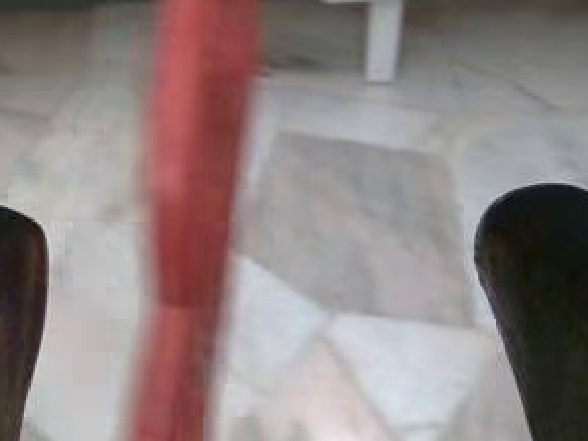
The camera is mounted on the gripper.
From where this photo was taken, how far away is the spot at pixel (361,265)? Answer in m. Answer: About 0.975 m
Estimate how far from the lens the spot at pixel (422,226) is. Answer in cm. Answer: About 100.5 cm
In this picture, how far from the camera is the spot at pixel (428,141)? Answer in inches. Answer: About 42.4 in
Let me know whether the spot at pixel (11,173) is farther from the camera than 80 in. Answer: No
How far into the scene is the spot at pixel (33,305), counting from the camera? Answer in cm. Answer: About 9.9 cm
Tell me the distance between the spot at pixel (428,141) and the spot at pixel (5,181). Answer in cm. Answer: About 54.0 cm
